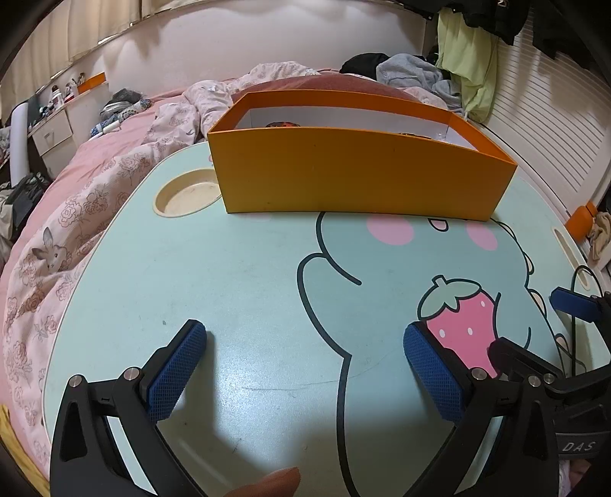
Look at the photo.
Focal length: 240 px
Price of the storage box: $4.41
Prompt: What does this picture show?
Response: A gripper is held over a pale mint table with a cartoon design and an open box on it, in a bedroom with clothes hanging and piled in the background.

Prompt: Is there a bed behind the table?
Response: Yes, there is a bed behind the table.

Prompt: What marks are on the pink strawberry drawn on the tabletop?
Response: Small white seed-like spots

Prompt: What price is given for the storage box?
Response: $4.41

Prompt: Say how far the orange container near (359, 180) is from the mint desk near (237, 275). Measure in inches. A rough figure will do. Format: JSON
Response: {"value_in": 4}

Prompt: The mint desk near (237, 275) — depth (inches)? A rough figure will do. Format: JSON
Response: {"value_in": 5}

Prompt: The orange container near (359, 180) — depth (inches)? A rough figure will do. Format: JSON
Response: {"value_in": 6}

